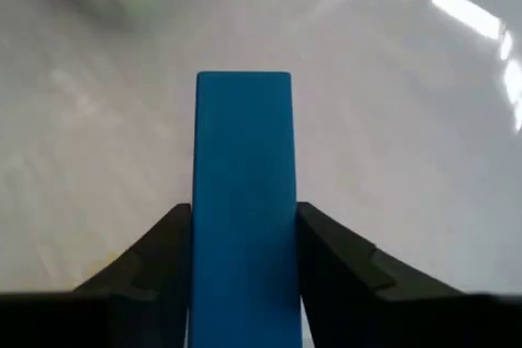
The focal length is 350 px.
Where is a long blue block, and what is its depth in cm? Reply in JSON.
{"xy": [246, 305], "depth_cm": 8.9}
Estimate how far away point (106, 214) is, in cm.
14.9
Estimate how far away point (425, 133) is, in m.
0.174
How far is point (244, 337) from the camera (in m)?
0.088
